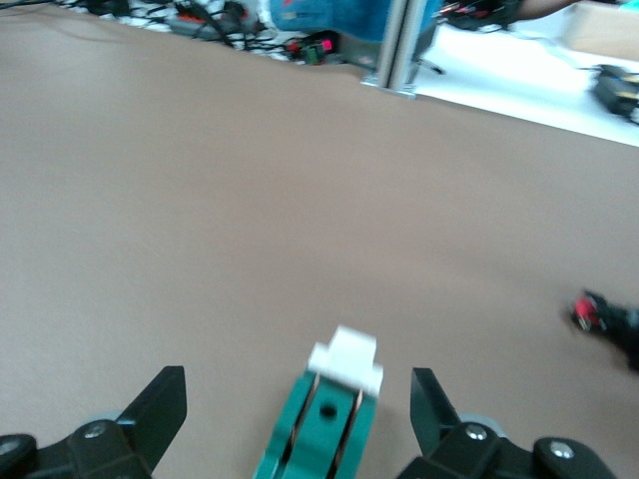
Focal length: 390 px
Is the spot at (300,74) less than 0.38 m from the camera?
Nope.

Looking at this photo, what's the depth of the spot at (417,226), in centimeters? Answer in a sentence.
The distance from the camera to the spot at (417,226) is 36.4 cm.

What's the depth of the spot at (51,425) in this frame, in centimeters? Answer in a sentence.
From the lens, the spot at (51,425) is about 20.3 cm away.

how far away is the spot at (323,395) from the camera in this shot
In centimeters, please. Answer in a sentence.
The estimated depth of the spot at (323,395) from the camera is 18.4 cm.

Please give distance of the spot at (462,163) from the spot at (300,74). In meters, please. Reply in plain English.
Straight-line distance, the spot at (462,163) to the spot at (300,74): 0.302 m.

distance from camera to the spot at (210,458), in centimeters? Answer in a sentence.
The spot at (210,458) lies at roughly 20.1 cm from the camera.

